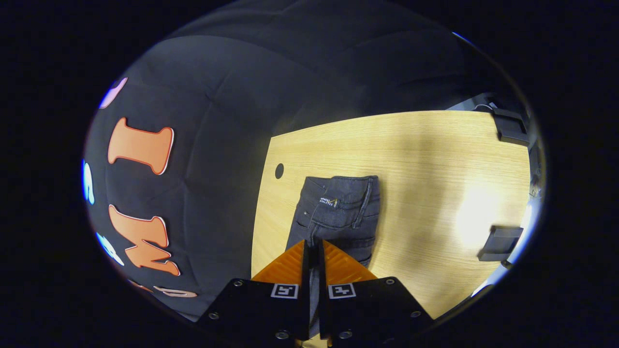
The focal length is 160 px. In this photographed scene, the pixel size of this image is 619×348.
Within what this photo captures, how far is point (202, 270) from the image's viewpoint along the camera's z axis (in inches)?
16.91

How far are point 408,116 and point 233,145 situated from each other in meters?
0.517

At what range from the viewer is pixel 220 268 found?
49.0 cm

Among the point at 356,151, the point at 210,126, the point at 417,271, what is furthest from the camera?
the point at 210,126

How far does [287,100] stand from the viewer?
554 millimetres

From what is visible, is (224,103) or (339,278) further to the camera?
(224,103)

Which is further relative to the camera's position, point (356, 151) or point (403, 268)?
point (356, 151)

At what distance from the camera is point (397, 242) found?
7.46 inches

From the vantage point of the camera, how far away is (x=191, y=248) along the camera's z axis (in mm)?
399

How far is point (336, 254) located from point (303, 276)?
39mm

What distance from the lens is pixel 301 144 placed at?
0.447m

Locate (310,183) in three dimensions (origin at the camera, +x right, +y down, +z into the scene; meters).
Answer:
(-0.001, 0.014, 0.365)

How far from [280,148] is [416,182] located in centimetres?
45.4

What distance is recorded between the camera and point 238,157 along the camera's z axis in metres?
0.508

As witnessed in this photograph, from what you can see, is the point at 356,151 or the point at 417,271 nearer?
the point at 417,271

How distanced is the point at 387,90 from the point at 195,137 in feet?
2.664

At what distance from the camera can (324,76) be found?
494mm

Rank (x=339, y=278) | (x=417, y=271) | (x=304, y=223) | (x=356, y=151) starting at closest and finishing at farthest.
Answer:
(x=339, y=278) → (x=417, y=271) → (x=356, y=151) → (x=304, y=223)

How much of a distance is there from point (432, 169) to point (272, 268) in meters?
0.229

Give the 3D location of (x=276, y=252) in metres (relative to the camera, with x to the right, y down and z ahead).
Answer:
(-0.107, 0.269, 0.436)

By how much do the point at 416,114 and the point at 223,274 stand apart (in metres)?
0.905

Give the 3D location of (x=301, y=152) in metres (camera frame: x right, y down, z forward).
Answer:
(-0.025, -0.084, 0.435)

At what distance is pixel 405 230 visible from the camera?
0.184 m
